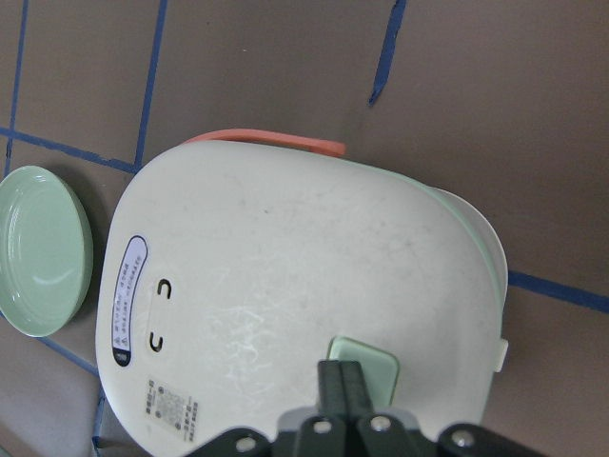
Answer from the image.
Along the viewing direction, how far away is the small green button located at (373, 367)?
About 15.0 centimetres
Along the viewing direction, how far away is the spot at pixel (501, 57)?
About 29.6 centimetres
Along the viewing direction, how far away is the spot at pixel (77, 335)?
About 51.6 centimetres
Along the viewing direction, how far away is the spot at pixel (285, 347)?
About 16.5 centimetres
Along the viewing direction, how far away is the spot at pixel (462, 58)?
About 30.7 centimetres
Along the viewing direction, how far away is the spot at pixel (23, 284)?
About 55.5 centimetres
